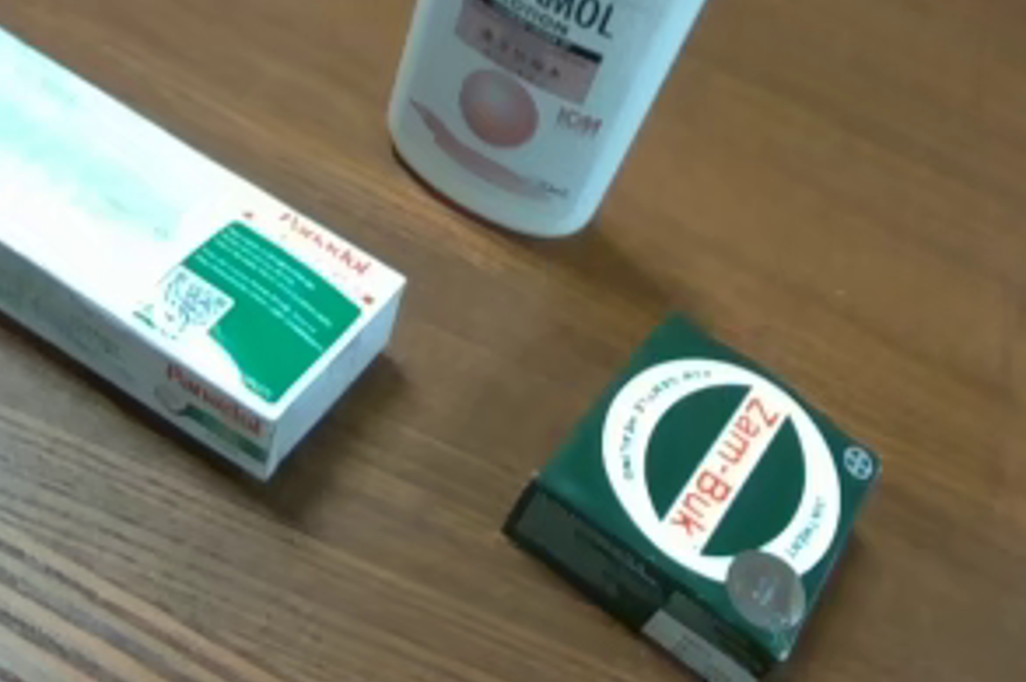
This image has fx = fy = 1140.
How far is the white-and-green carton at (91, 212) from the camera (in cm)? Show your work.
Actual size ~ 5.2 cm
Edges: (21, 325), (148, 123)
Apparent size = sqrt((148 - 21)**2 + (325 - 123)**2) = 239 px
Distance = focal length * actual size / apparent size = 1140 * 5.2 / 239 = 24.8 cm
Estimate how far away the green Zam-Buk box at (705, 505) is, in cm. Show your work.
Actual size ~ 6.1 cm
Edges: (586, 416), (821, 593)
Apparent size = sqrt((821 - 586)**2 + (593 - 416)**2) = 294 px
Distance = focal length * actual size / apparent size = 1140 * 6.1 / 294 = 23.7 cm
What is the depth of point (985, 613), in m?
0.282
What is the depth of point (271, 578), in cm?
22.7
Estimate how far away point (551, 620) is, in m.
0.242
